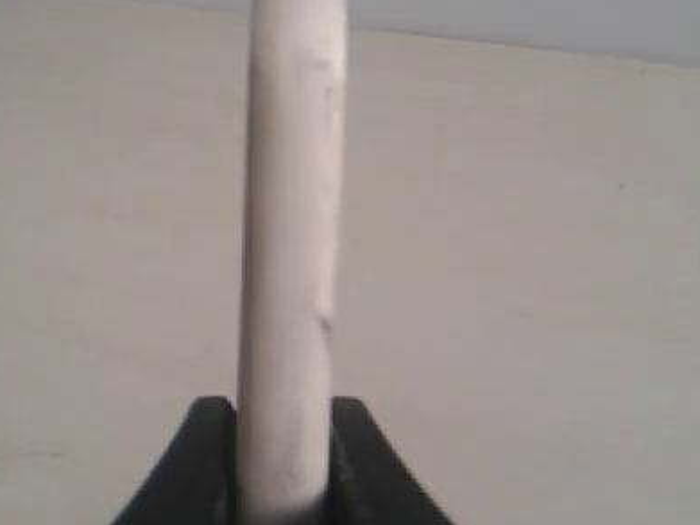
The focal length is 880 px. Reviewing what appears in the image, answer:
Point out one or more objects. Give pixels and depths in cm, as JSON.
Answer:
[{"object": "flat wooden-handled paint brush", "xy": [294, 181], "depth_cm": 8.9}]

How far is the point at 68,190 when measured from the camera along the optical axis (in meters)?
0.400

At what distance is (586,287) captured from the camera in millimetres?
348

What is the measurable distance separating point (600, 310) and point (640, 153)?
0.362 ft

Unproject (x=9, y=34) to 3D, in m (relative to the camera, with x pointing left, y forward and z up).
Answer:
(0.211, 0.529, 0.141)

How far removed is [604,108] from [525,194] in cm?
8.5

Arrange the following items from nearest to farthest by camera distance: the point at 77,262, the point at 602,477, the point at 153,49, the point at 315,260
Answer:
the point at 315,260 < the point at 602,477 < the point at 77,262 < the point at 153,49

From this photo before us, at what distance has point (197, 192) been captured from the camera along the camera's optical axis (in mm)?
399

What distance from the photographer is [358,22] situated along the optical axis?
526 millimetres

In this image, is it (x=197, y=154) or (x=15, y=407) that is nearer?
(x=15, y=407)

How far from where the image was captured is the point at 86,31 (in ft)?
1.741

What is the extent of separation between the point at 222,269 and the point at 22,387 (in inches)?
3.58

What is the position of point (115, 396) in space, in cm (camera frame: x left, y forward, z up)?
(8.2, 30.5, -4.7)

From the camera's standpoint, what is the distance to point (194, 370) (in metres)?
0.315

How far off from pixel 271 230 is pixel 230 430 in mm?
28

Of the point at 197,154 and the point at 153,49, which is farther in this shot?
the point at 153,49

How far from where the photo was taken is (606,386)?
310 mm

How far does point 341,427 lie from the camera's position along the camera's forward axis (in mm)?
107
